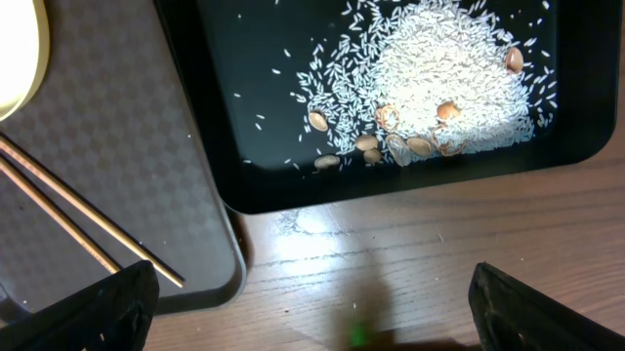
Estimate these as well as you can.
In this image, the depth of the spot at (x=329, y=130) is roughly 26cm.
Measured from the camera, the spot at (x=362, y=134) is 25cm away.
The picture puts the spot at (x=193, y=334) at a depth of 34cm.
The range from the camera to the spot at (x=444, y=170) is 24cm.
